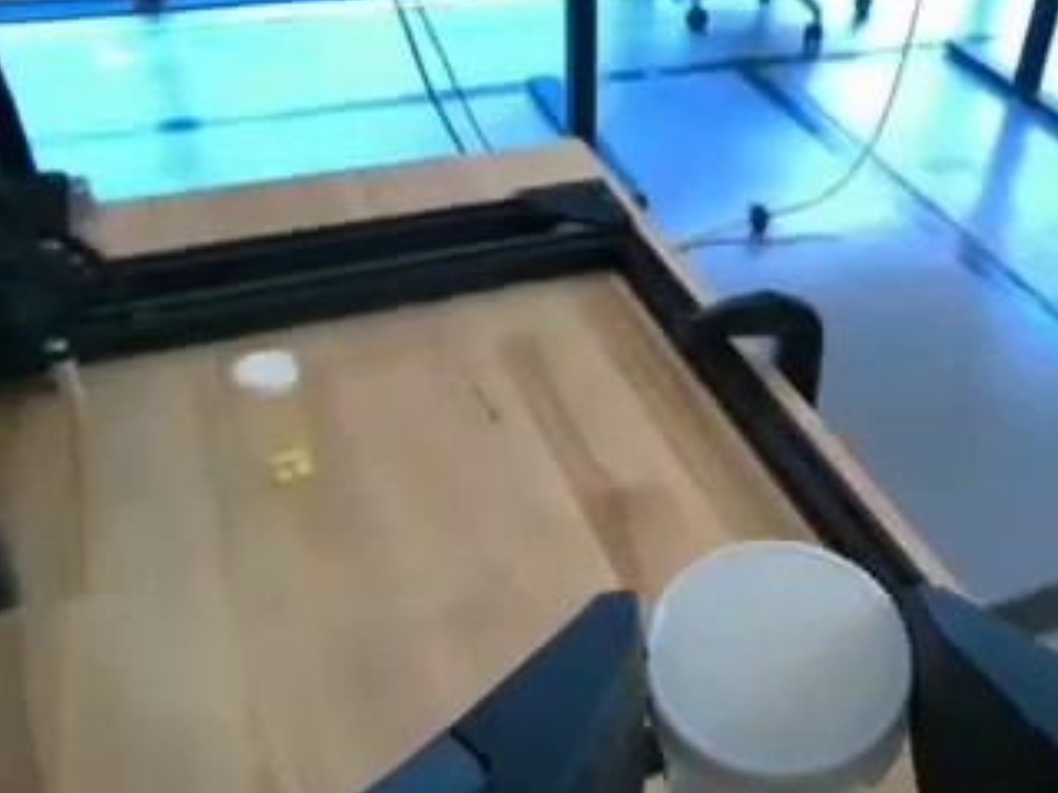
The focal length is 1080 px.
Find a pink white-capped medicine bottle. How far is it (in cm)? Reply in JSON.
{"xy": [764, 721], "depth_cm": 9.6}
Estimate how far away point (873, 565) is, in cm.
47.5
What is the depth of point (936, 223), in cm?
254.7
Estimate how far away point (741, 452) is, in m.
0.545
